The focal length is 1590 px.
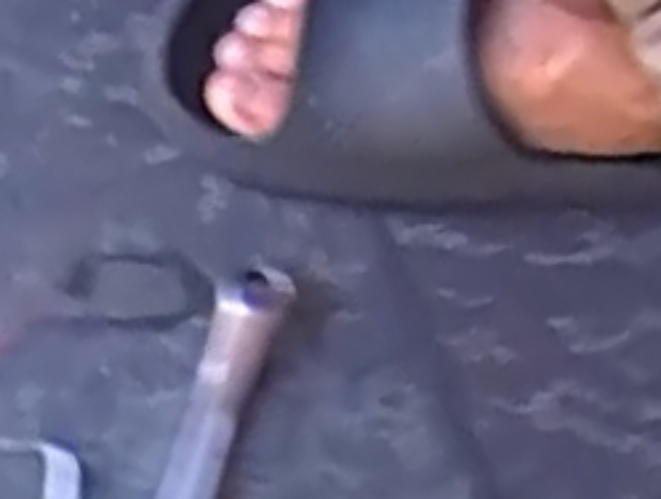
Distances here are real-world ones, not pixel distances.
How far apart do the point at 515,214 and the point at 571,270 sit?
35 mm

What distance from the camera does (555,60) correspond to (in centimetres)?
64.6

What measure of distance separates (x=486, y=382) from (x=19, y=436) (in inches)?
7.89

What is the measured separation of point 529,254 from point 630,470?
102mm

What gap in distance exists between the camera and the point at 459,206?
0.70m

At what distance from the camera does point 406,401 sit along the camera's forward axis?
67.4 cm

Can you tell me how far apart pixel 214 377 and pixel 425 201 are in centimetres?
12.3

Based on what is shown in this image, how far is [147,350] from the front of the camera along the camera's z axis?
66.3cm

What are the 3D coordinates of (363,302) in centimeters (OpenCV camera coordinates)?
(1.4, 2.3, 68.8)

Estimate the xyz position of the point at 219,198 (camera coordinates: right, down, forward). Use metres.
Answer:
(-0.048, -0.022, 0.689)

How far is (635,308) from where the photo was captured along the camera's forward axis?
0.71 metres

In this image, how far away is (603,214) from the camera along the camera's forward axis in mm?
717

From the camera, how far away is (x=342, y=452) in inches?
26.16

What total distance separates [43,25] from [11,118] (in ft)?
0.16

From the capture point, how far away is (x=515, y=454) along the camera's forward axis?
0.68 metres

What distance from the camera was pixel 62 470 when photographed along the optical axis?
0.64 meters

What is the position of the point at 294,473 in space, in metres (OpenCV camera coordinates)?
(-0.015, 0.093, 0.658)

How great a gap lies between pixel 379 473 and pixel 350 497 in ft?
0.05
